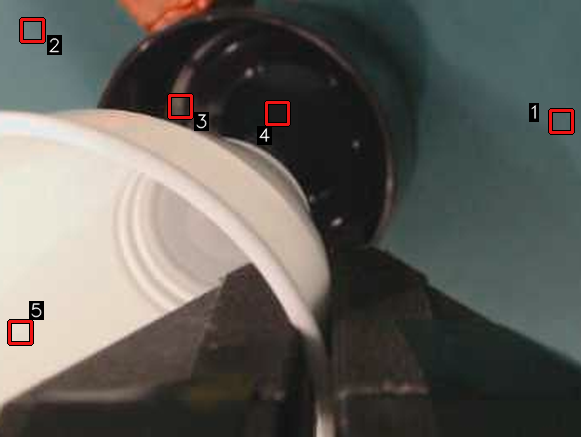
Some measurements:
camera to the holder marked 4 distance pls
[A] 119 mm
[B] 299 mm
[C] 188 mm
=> B
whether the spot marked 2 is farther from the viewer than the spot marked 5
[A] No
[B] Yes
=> B
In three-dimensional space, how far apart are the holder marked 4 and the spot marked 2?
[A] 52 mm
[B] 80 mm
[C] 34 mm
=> B
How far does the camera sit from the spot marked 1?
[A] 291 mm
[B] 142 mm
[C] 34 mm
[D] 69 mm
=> A
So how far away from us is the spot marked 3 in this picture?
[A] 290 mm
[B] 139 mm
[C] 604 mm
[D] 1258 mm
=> A
